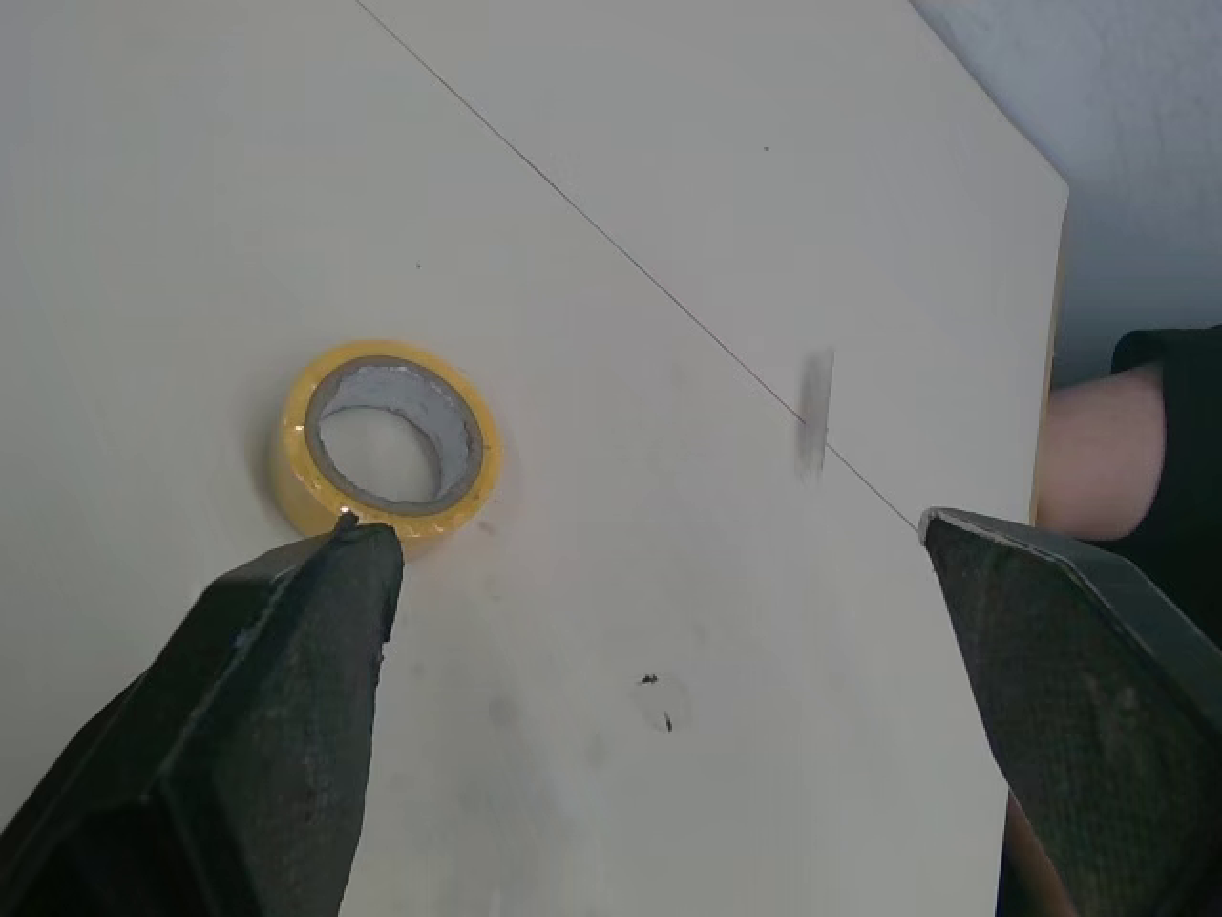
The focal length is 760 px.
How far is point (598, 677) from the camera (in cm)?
17.3
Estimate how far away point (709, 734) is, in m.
0.182
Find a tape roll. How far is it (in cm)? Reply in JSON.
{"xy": [392, 377], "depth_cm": 16.5}
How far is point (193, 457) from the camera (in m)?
0.144
